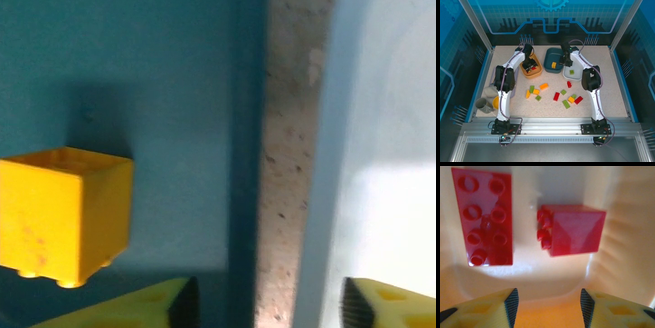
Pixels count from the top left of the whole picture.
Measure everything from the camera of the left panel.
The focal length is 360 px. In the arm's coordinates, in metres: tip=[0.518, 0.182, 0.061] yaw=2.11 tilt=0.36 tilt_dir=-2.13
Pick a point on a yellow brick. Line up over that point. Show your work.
Yellow brick: at (61, 214)
Where the gripper would land: (288, 239)
Error right in the image ≈ -0.072 m
Error up in the image ≈ 0.015 m
Image right, in the arm's axes = (cos(yaw), sin(yaw)) = (cos(2.11), sin(2.11)) = (-0.513, 0.858)
Image up, in the arm's axes = (-sin(yaw), cos(yaw)) = (-0.858, -0.513)
Move = error right × image right + error up × image up = -0.072 × (-0.513, 0.858) + 0.015 × (-0.858, -0.513) = (0.024, -0.069) m
New position = tip + move = (0.518, 0.182) + (0.024, -0.069) = (0.542, 0.113) m
Length of the move = √(0.024² + (-0.069)²) = 0.073 m
Lined up already (within 0.02 m)? 0.073 ≥ 0.02, so no
